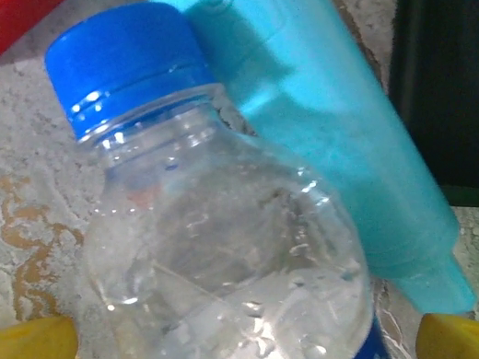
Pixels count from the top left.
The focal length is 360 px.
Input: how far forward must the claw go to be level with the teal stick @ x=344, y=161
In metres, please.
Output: around 0.015 metres
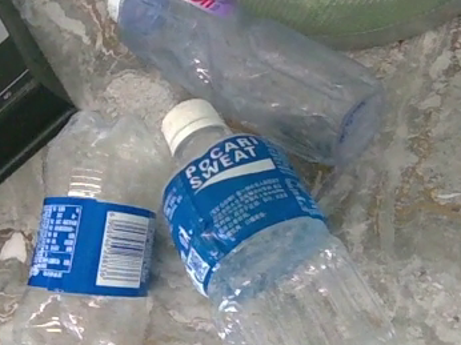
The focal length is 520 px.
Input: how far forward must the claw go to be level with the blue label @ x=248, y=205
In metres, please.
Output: around 0.104 metres
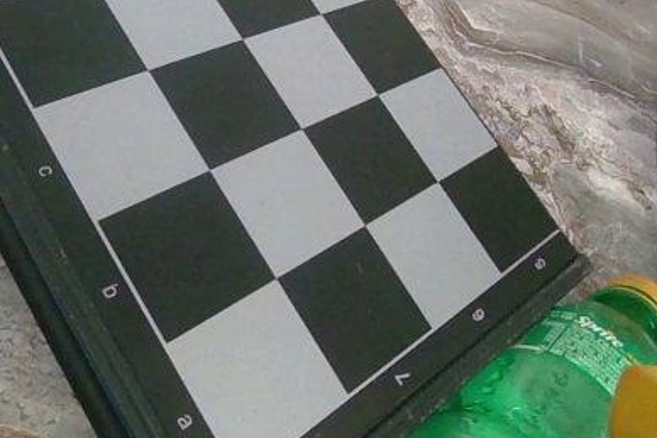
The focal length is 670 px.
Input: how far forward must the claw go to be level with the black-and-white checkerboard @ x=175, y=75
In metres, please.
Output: around 0.142 metres
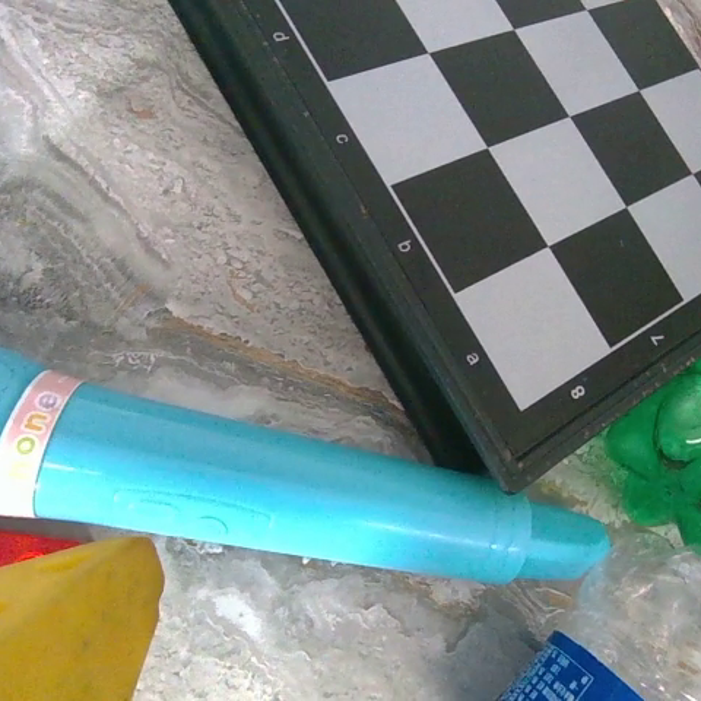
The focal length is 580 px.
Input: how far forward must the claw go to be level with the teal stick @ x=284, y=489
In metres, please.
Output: around 0.051 metres
